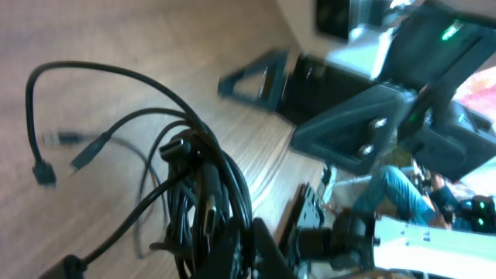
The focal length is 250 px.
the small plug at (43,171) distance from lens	24.0 cm
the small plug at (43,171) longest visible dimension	2.4 cm
